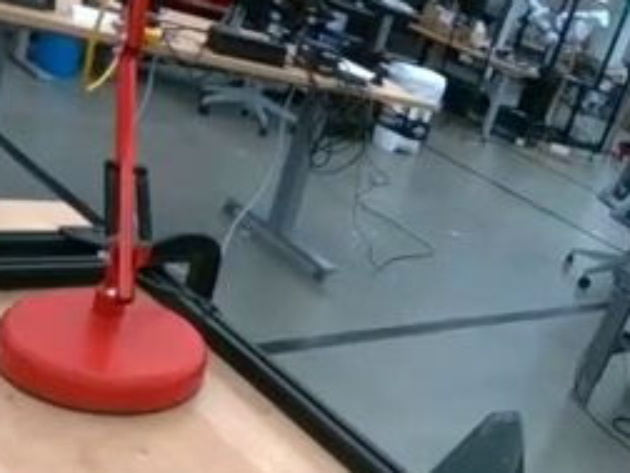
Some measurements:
<question>Work out how far the spot at (268, 251) is from the camera's viewpoint.
a. 15.2 ft b. 21.5 ft c. 10.8 ft d. 30.4 ft</question>
<answer>c. 10.8 ft</answer>
<question>the camera and the spot at (56, 16) less than 3 ft apart?
a. Yes b. No</question>
<answer>b. No</answer>
<question>Range to the spot at (561, 444)?
a. 3.8 ft b. 16.5 ft c. 7.9 ft d. 1.8 ft</question>
<answer>c. 7.9 ft</answer>
